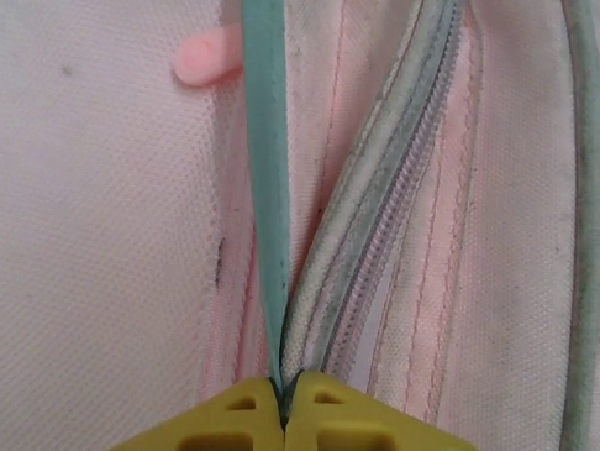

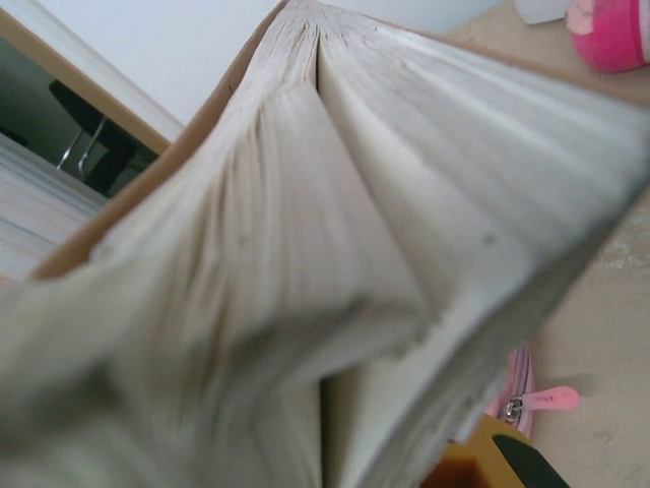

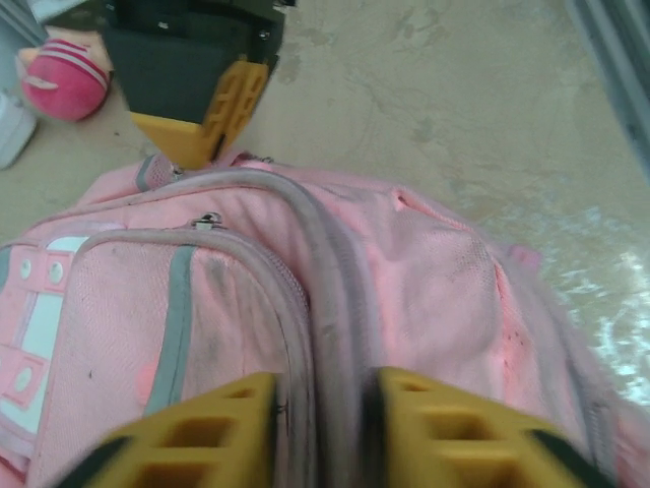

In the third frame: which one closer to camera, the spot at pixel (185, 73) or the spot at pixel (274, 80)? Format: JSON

{"value": "spot at pixel (185, 73)"}

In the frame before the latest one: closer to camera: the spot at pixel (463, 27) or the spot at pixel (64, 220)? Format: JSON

{"value": "spot at pixel (463, 27)"}

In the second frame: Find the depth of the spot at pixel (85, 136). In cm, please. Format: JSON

{"value_cm": 258.6}

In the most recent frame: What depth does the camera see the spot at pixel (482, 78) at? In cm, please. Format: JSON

{"value_cm": 30.7}

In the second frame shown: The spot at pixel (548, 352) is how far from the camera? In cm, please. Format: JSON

{"value_cm": 28.2}

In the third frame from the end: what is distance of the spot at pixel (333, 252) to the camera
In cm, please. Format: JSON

{"value_cm": 10.6}

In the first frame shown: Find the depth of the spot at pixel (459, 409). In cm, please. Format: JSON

{"value_cm": 11.9}

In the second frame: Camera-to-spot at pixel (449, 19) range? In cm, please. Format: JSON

{"value_cm": 55.2}

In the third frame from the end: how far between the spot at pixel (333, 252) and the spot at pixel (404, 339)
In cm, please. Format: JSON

{"value_cm": 3.1}

